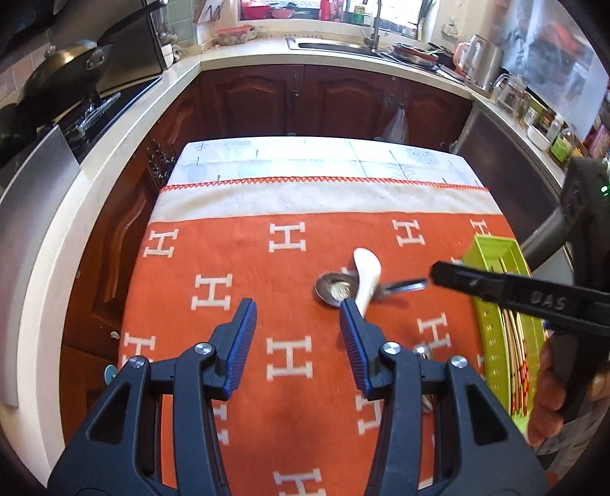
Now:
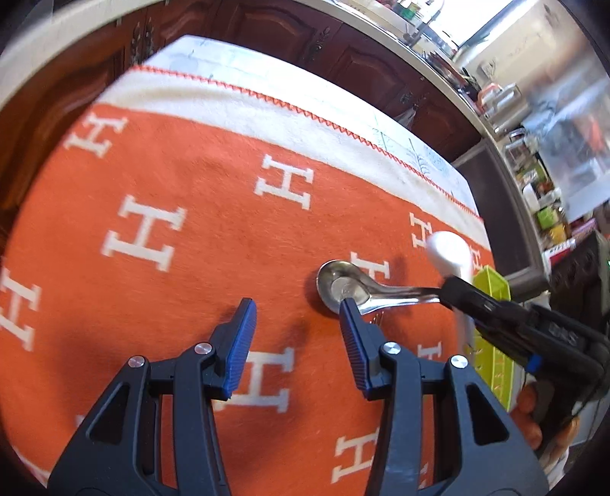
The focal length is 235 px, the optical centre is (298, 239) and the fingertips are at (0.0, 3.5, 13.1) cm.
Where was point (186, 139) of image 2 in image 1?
[218, 231]
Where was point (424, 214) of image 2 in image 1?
[409, 214]
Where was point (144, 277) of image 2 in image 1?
[218, 315]
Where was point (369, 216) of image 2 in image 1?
[353, 237]
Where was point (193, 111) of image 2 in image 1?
[216, 210]
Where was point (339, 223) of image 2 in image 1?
[329, 251]
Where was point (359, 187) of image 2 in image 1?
[341, 219]
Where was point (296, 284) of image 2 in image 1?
[306, 298]
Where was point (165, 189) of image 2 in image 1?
[216, 264]
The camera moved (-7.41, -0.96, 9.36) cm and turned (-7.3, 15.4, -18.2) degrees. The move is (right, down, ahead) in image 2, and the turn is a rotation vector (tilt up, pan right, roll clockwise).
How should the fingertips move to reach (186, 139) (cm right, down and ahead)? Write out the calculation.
In image 1: (218, 231)
Lens distortion: too large to triangulate
Depth by eye ≈ 16.1 cm
Right of the camera ≈ -9.0 cm
Down from the camera ≈ -8.0 cm
From the fingertips = (right, down, depth) - fingertips = (-9.0, -8.0, 16.1) - (0.0, 3.5, 13.1) = (-9.0, -11.5, 3.0) cm
Between the fingers? no
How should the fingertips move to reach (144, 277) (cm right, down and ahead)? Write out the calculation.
In image 1: (218, 315)
Lens distortion: large, but it has little effect on this depth
Without the rotation = (218, 315) rotated by (7.3, -15.4, 18.2) degrees = (124, 250)
Disparity in y = 250 - 277 = -27 px
Pixels from centre = 250 - 239 = 11 px
Depth = (focal length * move down - pixels from centre * move ahead) / disparity = (235 * (-0.96) - 11 * 9.36) / (-27) = (-225.6 - 102.96) / (-27) = -328.56 / (-27) = 12.2 cm
Right of the camera ≈ -9.6 cm
Down from the camera ≈ 2.3 cm
From the fingertips = (right, down, depth) - fingertips = (-9.6, 2.3, 12.2) - (0.0, 3.5, 13.1) = (-9.6, -1.2, -0.9) cm
Between the fingers? no
